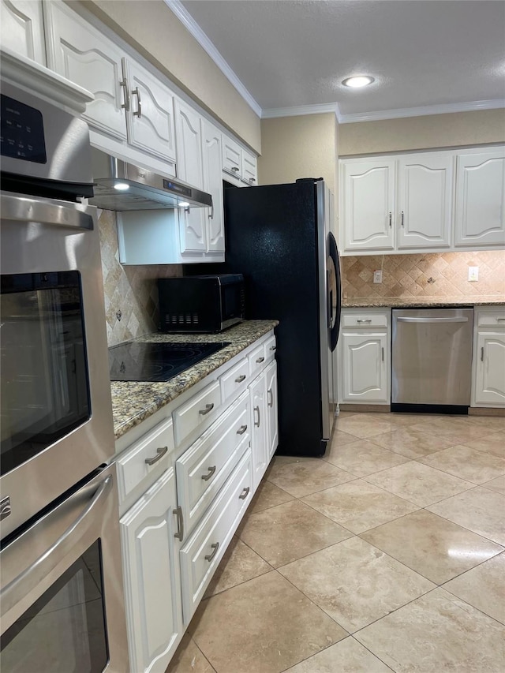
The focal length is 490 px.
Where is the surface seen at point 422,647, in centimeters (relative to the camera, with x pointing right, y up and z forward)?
(57, -104, 164)

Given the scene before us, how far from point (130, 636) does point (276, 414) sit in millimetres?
1990

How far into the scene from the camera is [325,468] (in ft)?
10.1

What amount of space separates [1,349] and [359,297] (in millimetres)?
3948

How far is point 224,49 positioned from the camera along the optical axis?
103 inches

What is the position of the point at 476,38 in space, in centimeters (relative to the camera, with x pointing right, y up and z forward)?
(121, 161, 264)

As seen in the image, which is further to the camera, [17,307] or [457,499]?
[457,499]

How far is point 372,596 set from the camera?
1.90 meters

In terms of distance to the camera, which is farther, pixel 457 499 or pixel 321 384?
pixel 321 384

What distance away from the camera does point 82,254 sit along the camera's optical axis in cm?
94

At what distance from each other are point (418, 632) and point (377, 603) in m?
0.18

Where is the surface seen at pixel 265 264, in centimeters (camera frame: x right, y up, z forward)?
(8, 45, 311)

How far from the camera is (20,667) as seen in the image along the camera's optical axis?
804 mm

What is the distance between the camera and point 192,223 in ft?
8.20

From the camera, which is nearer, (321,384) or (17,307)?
(17,307)

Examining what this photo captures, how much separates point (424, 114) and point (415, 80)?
702 mm

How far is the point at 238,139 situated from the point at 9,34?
216 cm

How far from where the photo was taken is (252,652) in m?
1.65

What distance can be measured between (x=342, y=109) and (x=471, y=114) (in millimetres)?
1010

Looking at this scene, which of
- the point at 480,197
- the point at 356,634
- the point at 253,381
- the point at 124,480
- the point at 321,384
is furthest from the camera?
the point at 480,197

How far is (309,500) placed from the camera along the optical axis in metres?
2.66

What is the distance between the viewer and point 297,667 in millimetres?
1581

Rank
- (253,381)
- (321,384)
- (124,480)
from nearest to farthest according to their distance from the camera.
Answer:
(124,480) < (253,381) < (321,384)
